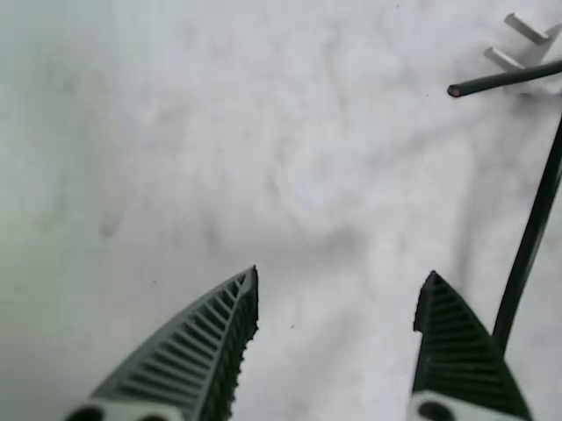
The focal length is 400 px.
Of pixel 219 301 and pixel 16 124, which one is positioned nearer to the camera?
pixel 219 301

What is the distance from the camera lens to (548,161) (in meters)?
0.128

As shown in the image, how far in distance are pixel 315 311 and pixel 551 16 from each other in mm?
122

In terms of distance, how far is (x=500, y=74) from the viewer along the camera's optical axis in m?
0.126

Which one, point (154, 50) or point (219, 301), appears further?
point (154, 50)

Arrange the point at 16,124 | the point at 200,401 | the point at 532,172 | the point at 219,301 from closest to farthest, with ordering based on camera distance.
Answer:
the point at 200,401 → the point at 219,301 → the point at 532,172 → the point at 16,124

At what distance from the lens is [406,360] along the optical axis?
0.445 ft

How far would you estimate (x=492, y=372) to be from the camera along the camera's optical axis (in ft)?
0.269

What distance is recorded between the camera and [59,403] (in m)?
0.150

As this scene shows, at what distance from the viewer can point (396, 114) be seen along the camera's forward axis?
132 mm

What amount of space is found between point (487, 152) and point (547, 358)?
0.235ft

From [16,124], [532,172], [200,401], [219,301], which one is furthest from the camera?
[16,124]

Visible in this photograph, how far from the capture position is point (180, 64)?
0.141 m

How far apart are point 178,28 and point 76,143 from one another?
55 millimetres

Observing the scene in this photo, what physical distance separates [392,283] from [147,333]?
3.50 inches

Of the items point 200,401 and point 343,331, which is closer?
point 200,401

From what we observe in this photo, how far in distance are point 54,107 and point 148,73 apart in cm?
3.8

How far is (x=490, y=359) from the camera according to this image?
0.085 meters

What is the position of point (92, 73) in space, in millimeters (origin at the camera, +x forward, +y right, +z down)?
(145, -65, -48)

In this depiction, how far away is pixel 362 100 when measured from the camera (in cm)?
13.3

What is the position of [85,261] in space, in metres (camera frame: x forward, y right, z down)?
(0.148, -0.069, 0.021)

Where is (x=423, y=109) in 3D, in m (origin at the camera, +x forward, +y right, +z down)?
(0.131, 0.050, -0.032)

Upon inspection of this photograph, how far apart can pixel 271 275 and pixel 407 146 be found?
6.3 cm
